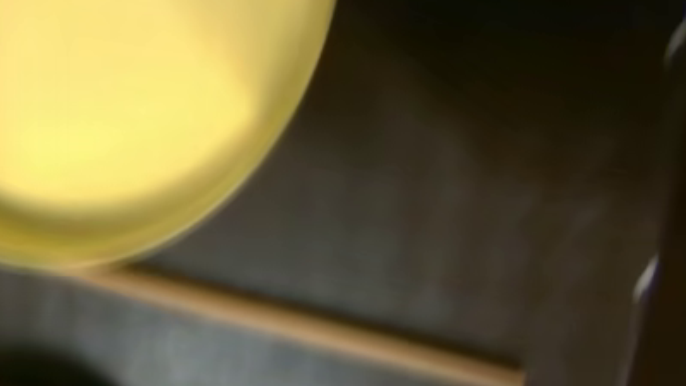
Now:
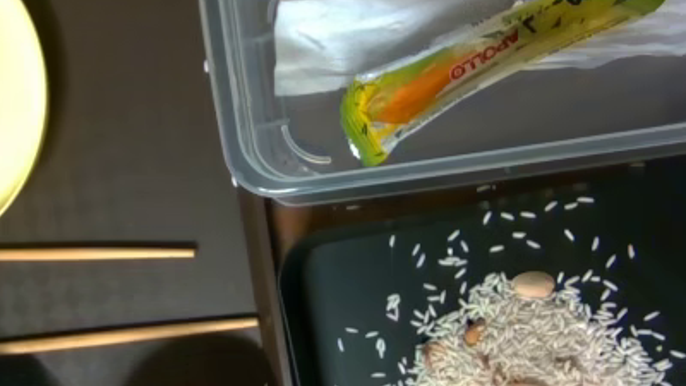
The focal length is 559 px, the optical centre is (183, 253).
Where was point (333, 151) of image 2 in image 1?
out of view
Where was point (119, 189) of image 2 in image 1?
[408, 231]
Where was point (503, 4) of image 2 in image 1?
out of view
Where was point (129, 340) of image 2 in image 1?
out of view
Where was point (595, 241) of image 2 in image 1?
out of view
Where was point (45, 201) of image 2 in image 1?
[253, 214]
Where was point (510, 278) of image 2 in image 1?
out of view
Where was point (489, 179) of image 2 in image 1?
out of view
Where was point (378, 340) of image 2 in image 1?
out of view
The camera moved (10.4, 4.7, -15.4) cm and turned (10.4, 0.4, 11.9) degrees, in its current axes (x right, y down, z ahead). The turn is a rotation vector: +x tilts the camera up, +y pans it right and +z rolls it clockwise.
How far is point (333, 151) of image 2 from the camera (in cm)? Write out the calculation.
In image 1: out of view, so can't triangulate
Depth by eye ~ 29.0 cm
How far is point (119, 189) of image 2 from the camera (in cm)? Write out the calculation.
In image 1: (408, 231)
Lens distortion: small
Corrected for the turn = (408, 231) rotated by (-10.4, -0.4, -11.9) degrees = (405, 286)
Parallax in x = 405 - 119 = 286 px
Pixels from centre = 405 - 183 = 222 px
Depth = (focal length * move right - pixels from centre * move ahead) / parallax = (559 * 10.4 - 222 * (-15.4)) / 286 = (5813.6 - (-3418.8)) / 286 = 9232.4 / 286 = 32.3 cm
